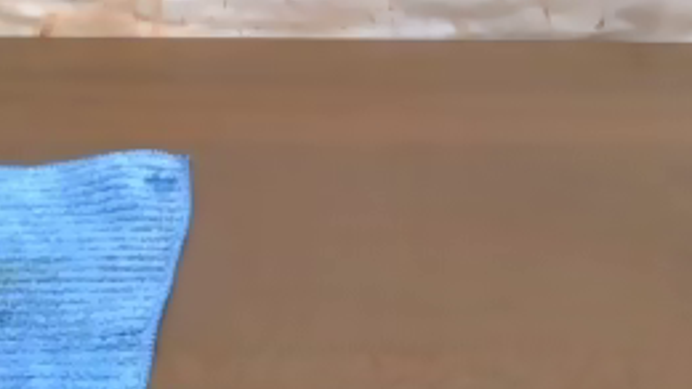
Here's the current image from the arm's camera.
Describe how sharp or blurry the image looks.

The image is rather soft and blurry, with little fine detail.

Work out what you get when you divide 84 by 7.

Dividing 84 by 7 gives 12.

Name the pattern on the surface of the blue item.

Horizontal ribbed lines

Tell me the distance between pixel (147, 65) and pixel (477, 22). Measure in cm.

23.3 centimetres.

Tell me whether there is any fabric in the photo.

Yes, there is.

